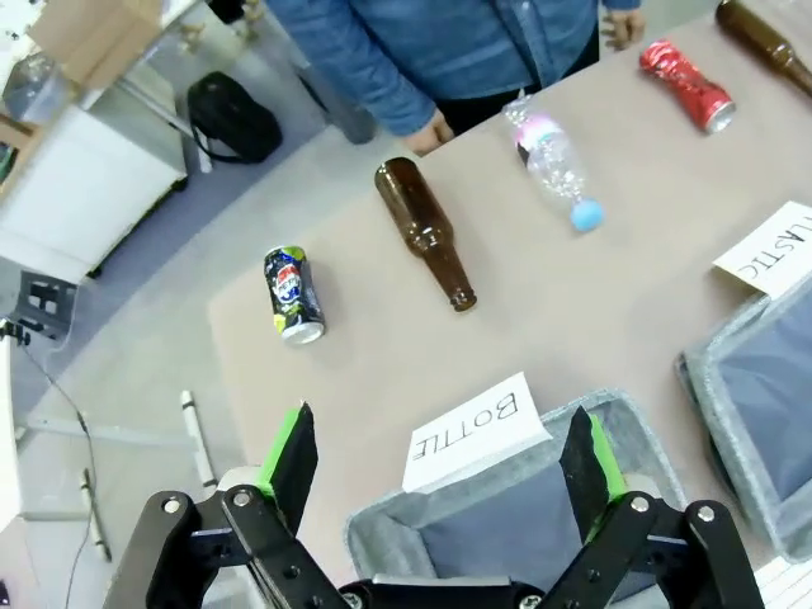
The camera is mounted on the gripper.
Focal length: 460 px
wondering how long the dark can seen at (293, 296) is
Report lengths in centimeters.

12.1 cm

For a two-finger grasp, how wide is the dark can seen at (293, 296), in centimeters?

5.2 cm

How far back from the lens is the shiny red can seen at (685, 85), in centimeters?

41.1 cm

